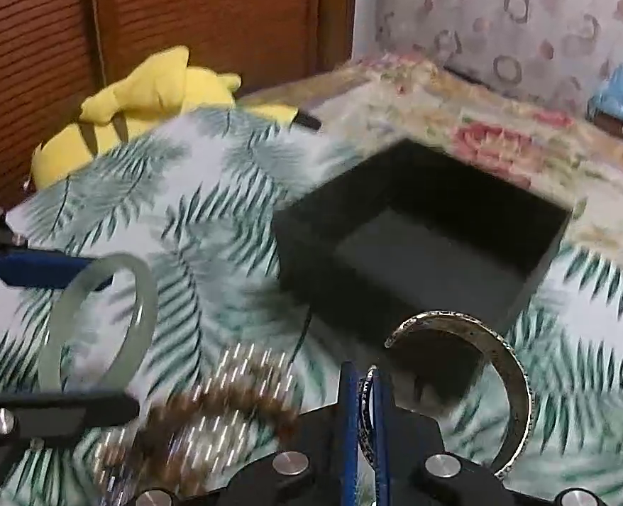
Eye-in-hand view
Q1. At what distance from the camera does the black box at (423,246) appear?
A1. It's roughly 287 millimetres from the lens.

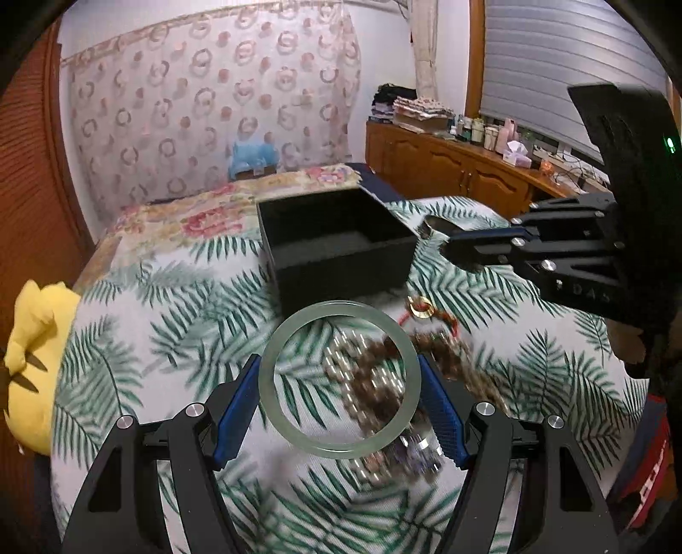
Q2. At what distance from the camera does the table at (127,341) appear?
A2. It's roughly 191 millimetres from the lens.

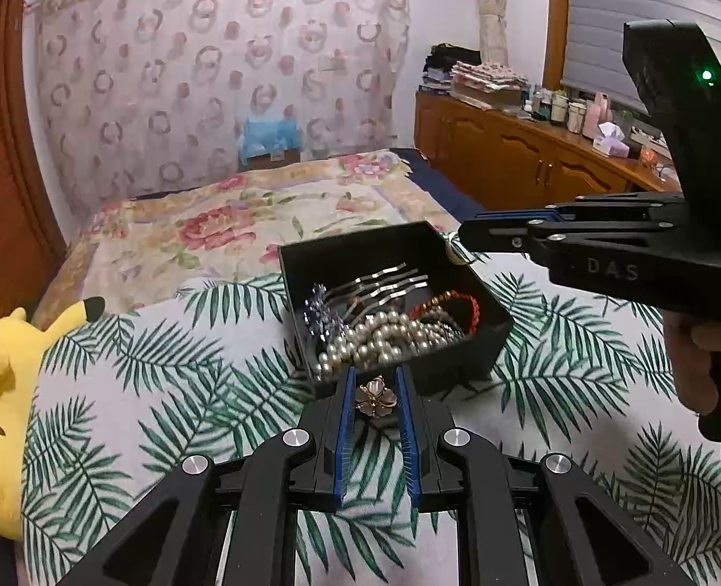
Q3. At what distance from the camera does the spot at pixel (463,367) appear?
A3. It's roughly 200 millimetres from the lens.

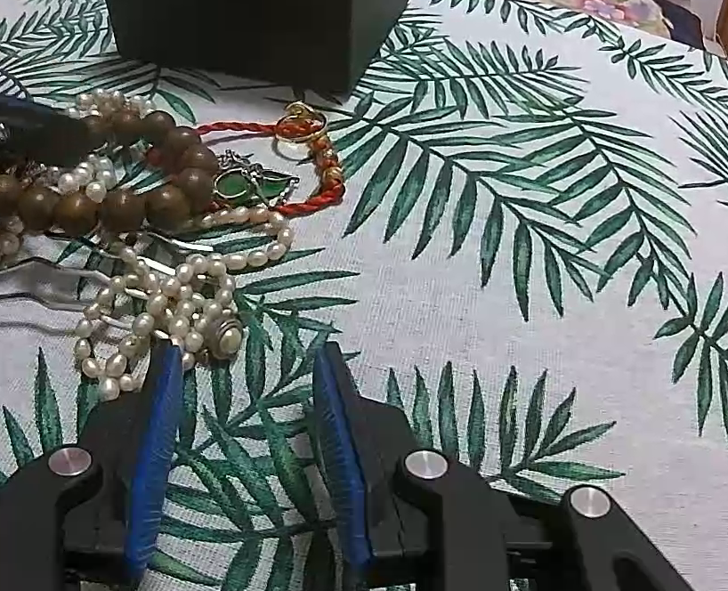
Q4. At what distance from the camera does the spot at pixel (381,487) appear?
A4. It's roughly 82 millimetres from the lens.

